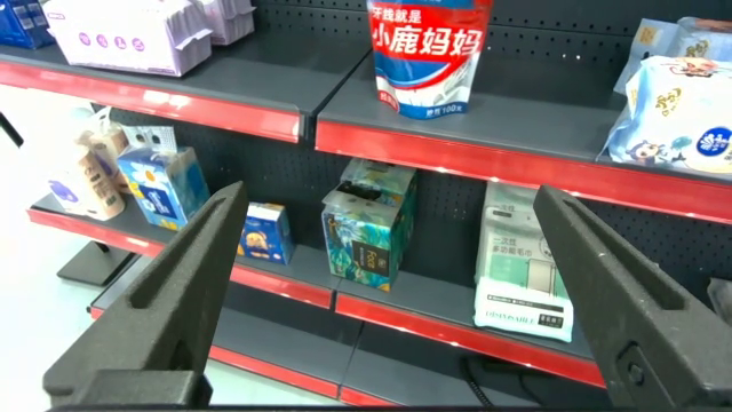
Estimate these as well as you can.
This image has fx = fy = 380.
Estimate depth: the surface at (480, 187).
[A] 145.3 centimetres
[B] 79.4 centimetres
=> B
Estimate depth: the surface at (169, 140).
[A] 161.6 centimetres
[B] 354.5 centimetres
[C] 73.7 centimetres
=> C
Estimate depth: the surface at (390, 262).
[A] 69.1 centimetres
[B] 135.3 centimetres
=> A
Estimate depth: the surface at (399, 41).
[A] 16.0 centimetres
[B] 44.7 centimetres
[C] 26.8 centimetres
[D] 74.6 centimetres
=> B
Estimate depth: the surface at (692, 232).
[A] 71.2 centimetres
[B] 36.8 centimetres
[C] 137.5 centimetres
[D] 19.1 centimetres
=> A
